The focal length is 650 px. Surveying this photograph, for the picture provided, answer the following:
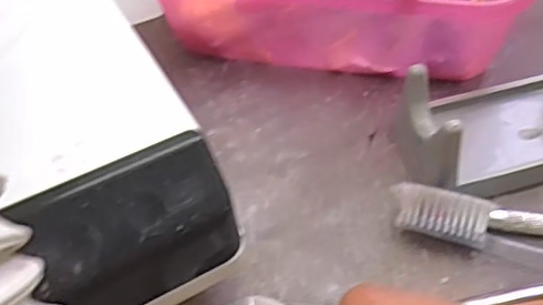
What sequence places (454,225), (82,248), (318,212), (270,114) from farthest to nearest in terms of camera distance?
(270,114) > (318,212) > (454,225) > (82,248)

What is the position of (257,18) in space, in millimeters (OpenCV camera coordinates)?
(-7, -66, 317)

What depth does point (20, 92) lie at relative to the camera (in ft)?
0.77

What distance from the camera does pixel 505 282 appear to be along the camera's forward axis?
246mm

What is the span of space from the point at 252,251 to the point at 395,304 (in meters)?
0.13

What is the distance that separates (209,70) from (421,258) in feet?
0.49

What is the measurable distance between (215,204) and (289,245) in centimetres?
6.0

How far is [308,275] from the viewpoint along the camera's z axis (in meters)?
0.26

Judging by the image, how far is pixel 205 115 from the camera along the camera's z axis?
0.32 metres

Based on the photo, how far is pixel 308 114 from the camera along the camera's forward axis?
314 millimetres

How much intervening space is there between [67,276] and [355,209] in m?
0.12

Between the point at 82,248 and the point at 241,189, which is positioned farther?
the point at 241,189

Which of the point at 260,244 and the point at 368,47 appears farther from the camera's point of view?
the point at 368,47

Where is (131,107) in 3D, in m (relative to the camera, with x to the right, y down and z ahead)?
(-0.049, -0.016, 0.232)

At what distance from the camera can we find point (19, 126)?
221 millimetres

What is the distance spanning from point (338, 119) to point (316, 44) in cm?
4.2

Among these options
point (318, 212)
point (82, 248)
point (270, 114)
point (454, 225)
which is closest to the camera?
point (82, 248)

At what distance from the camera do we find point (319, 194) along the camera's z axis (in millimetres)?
281

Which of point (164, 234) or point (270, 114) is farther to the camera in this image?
point (270, 114)

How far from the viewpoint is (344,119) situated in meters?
0.31

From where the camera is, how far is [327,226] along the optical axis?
269mm

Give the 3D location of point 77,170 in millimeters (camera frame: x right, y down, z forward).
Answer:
(-60, 5, 209)

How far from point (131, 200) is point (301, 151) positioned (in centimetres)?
10.9
